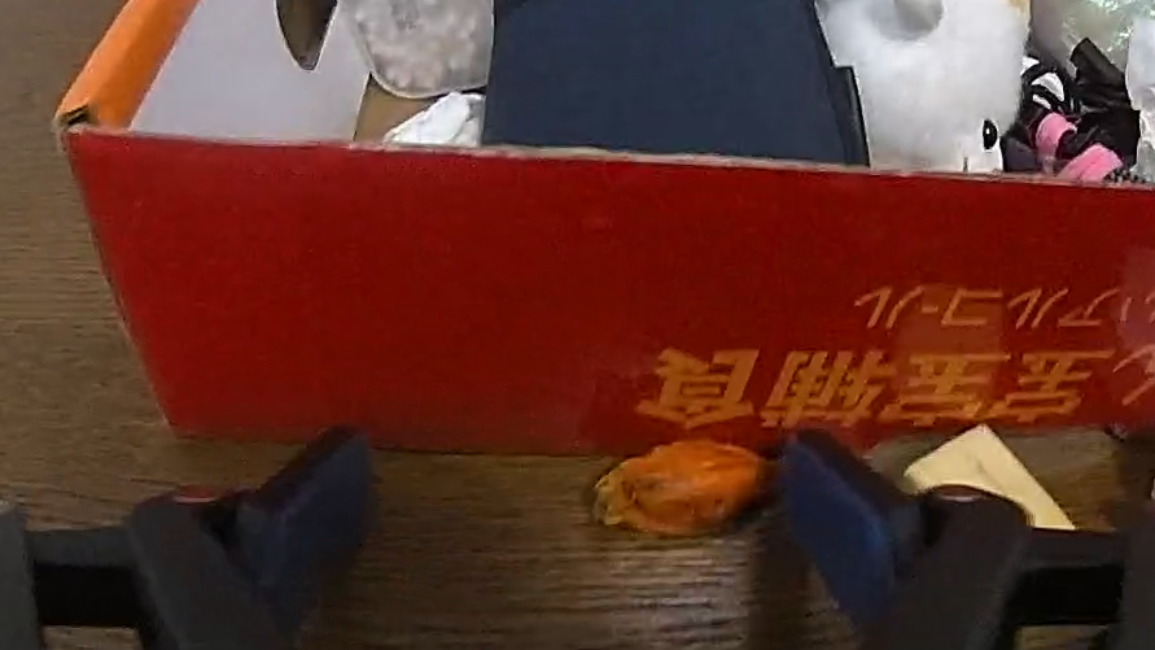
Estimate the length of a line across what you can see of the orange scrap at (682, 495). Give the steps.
Real span ≈ 1.7 cm
Endpoints: (674, 441), (688, 536)
Apparent span = sqrt((688 - 674)^2 + (536 - 441)^2) = 96 px
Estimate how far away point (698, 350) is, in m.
0.149
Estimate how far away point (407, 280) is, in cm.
13.8
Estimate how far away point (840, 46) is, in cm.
19.5
